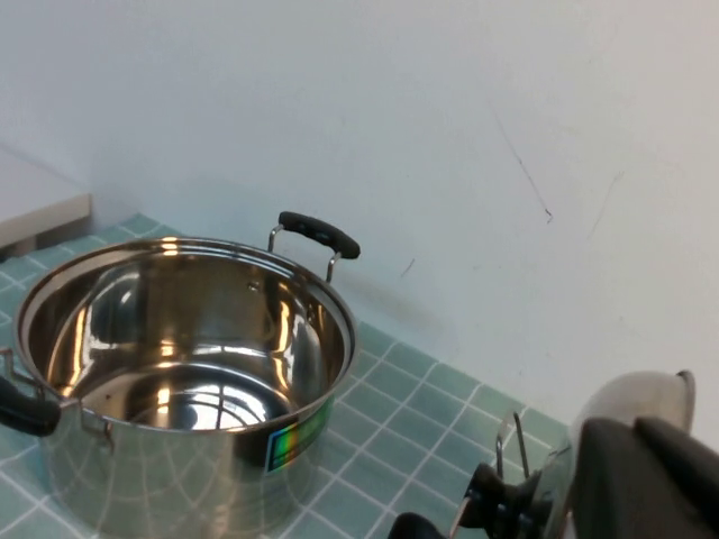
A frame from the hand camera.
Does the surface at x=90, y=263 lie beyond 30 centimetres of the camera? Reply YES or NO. YES
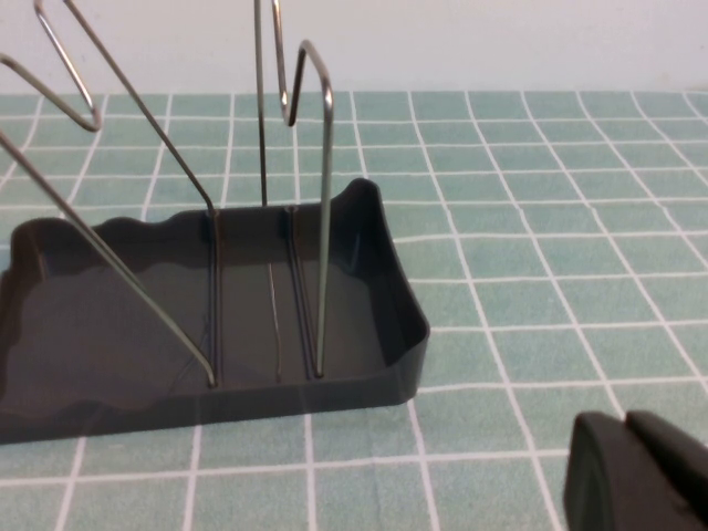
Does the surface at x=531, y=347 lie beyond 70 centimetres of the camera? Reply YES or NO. NO
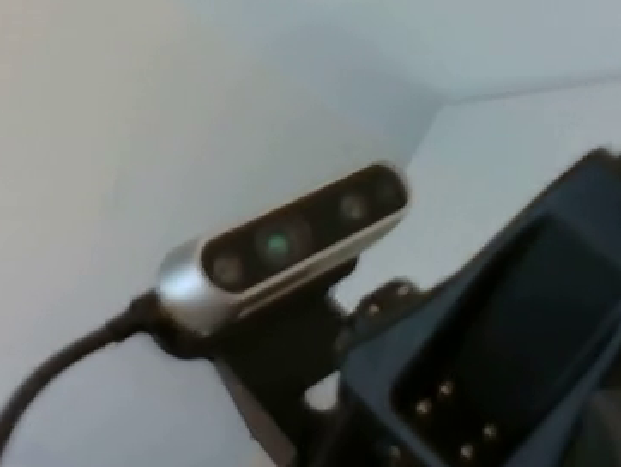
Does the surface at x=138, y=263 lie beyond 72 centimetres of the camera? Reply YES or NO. YES
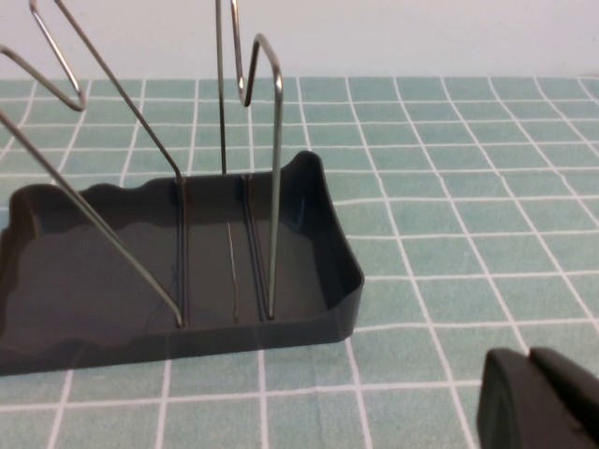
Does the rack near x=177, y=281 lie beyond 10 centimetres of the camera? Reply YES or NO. YES
